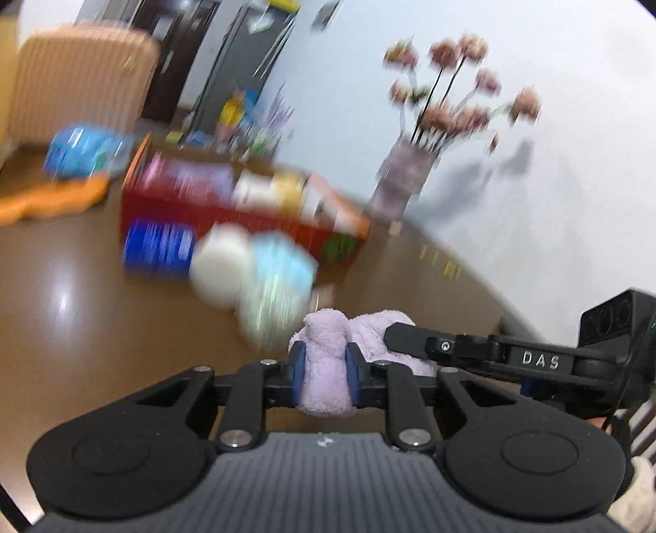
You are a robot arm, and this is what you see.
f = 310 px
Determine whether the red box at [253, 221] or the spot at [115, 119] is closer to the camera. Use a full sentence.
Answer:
In this photo, of the red box at [253, 221] and the spot at [115, 119], the one closer to the camera is the red box at [253, 221].
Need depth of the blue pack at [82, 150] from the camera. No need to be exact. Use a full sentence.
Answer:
The camera depth at the blue pack at [82, 150] is 33 centimetres.
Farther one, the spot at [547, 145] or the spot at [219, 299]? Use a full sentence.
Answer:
Of the spot at [547, 145] and the spot at [219, 299], the camera is farther from the spot at [547, 145].
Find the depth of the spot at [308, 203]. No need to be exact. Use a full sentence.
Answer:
Relative to the camera, the spot at [308, 203] sits at a depth of 58 centimetres.
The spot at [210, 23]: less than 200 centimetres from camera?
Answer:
No
